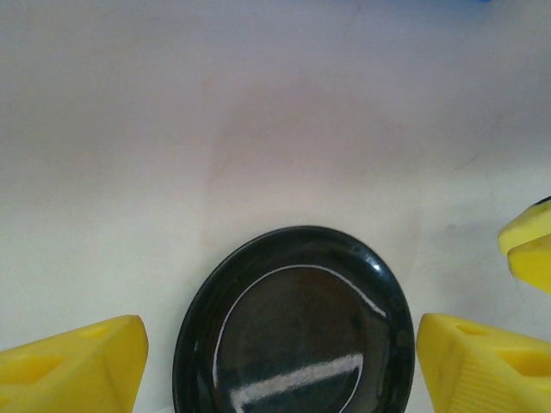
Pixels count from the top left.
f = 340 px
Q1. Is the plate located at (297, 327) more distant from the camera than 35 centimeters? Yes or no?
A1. no

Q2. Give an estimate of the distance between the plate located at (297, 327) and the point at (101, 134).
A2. 15.4 centimeters

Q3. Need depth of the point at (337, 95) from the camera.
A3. 24.0 centimeters

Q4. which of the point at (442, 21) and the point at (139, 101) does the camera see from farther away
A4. the point at (442, 21)

